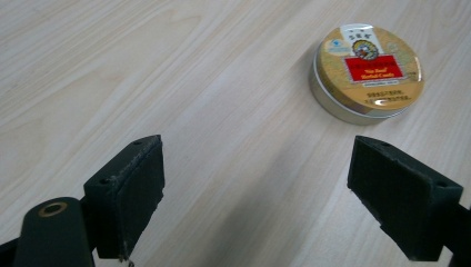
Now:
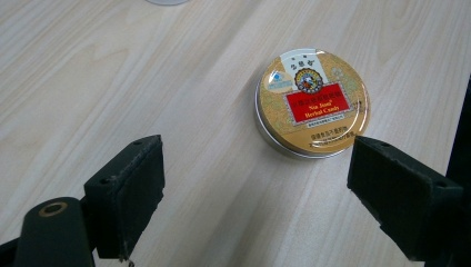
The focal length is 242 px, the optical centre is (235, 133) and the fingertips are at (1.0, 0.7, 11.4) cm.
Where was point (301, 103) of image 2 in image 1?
[358, 66]
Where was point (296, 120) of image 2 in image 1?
[353, 79]
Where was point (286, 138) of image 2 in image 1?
[344, 92]
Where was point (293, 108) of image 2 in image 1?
[351, 69]
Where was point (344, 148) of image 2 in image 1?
[399, 108]
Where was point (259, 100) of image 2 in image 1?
[319, 60]
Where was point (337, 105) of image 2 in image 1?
[392, 72]
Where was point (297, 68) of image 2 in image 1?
[354, 38]
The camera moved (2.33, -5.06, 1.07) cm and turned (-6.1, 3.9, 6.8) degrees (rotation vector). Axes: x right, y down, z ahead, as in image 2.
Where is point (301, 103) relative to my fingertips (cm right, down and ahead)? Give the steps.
Same point in image 1: (358, 66)
Lens distortion: small
Without the rotation = (358, 66) rotated by (6.1, -3.9, -6.8) degrees = (332, 26)
Parallax in y = 26 − 103 = -77 px
Pixels from centre = 26 − 133 = -107 px
Depth = (focal length × move down − pixels from centre × move ahead) / parallax = (242 × (-5.06) − (-107) × 1.07) / (-77) = (-1224.52 − (-114.49)) / (-77) = -1110.03 / (-77) = 14.4 cm
Right of the camera = (x − centre x) × depth / focal length = (301 − 235) × 14.4 / 242 = 3.9 cm
Down from the camera = (y − centre y) × depth / focal length = (103 − 133) × 14.4 / 242 = -1.8 cm
Offset = (right, down, depth) − fingertips = (3.9, -1.8, 14.4) − (1.0, 0.7, 11.4) = (2.9, -2.5, 3.0) cm
Between the fingers? no
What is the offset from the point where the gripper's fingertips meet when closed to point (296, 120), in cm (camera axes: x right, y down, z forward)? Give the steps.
Same point in image 1: (353, 79)
Lens distortion: small
Without the rotation = (353, 79) rotated by (6.1, -3.9, -6.8) degrees = (328, 40)
Parallax in y = 40 − 120 = -80 px
Pixels from centre = 40 − 133 = -93 px
Depth = (focal length × move down − pixels from centre × move ahead) / parallax = (242 × (-5.06) − (-93) × 1.07) / (-80) = (-1224.52 − (-99.51)) / (-80) = -1125.01 / (-80) = 14.1 cm
Right of the camera = (x − centre x) × depth / focal length = (296 − 235) × 14.1 / 242 = 3.6 cm
Down from the camera = (y − centre y) × depth / focal length = (120 − 133) × 14.1 / 242 = -0.8 cm
Offset = (right, down, depth) − fingertips = (3.6, -0.8, 14.1) − (1.0, 0.7, 11.4) = (2.6, -1.5, 2.7) cm
Between the fingers? no
